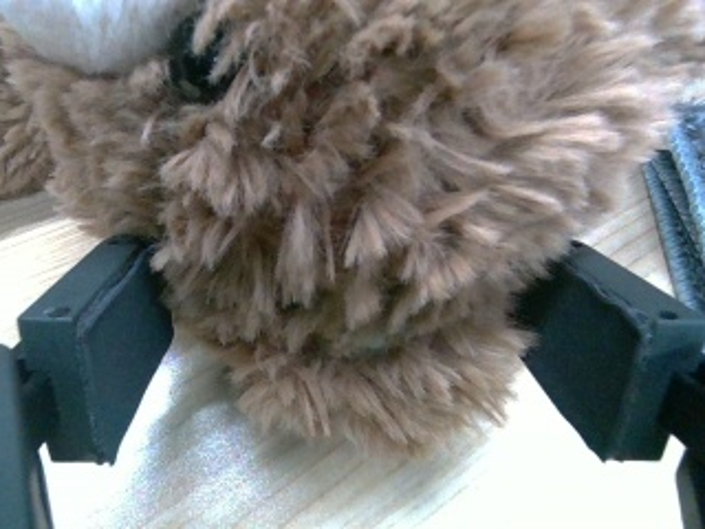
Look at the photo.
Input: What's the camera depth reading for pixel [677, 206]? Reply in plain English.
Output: Pixel [677, 206] sits 16.8 cm from the camera.
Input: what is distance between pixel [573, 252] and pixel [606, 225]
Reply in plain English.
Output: Taking depth into account, pixel [573, 252] and pixel [606, 225] are 9.2 cm apart.
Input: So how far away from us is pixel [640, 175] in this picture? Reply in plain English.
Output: As far as I can tell, pixel [640, 175] is 18.4 cm from the camera.
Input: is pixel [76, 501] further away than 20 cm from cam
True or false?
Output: false
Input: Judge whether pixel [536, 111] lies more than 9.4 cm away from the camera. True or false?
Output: false
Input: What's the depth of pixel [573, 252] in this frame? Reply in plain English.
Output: Pixel [573, 252] has a depth from the camera of 9.0 cm.
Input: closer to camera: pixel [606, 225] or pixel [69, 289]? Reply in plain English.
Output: Looking at pixel [606, 225] and pixel [69, 289], the camera sits closer to pixel [69, 289].
